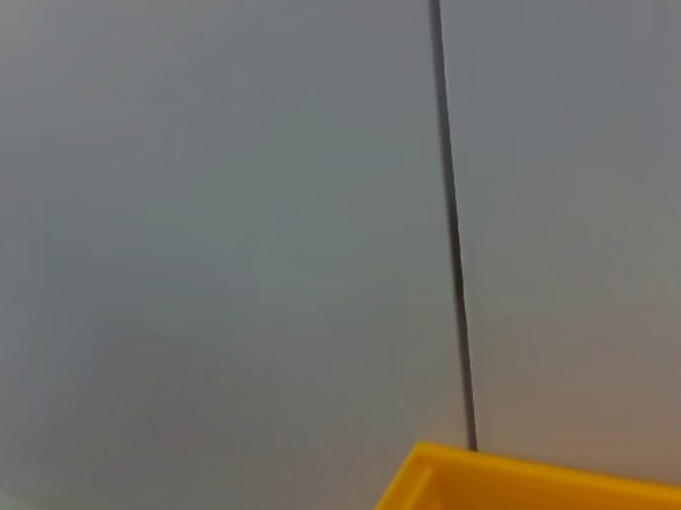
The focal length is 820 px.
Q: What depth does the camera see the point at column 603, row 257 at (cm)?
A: about 28.9cm
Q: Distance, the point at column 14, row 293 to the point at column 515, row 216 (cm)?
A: about 25.4cm
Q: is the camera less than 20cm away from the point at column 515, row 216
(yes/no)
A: no
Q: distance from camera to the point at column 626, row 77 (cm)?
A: about 26.4cm
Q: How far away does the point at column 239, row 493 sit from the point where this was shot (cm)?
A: about 40.5cm
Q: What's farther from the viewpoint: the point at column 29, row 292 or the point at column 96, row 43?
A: the point at column 29, row 292
